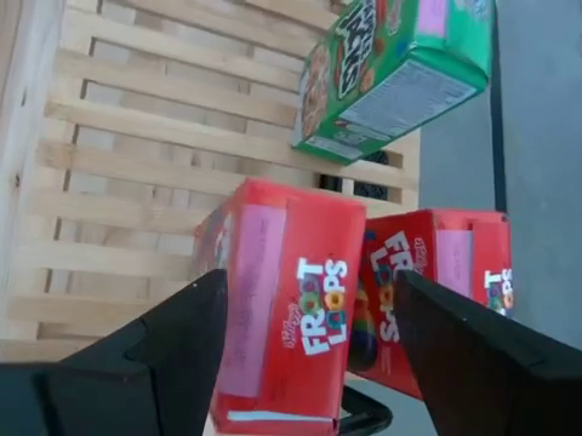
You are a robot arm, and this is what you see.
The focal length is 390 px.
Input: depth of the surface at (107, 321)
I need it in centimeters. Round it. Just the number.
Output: 22
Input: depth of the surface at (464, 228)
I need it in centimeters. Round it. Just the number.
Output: 15
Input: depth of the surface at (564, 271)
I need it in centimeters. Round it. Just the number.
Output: 156
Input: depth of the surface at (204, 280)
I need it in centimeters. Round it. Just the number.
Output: 9
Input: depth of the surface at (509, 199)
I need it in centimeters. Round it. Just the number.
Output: 149
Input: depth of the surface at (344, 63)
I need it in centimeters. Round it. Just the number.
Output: 22
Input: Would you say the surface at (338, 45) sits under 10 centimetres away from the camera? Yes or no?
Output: no
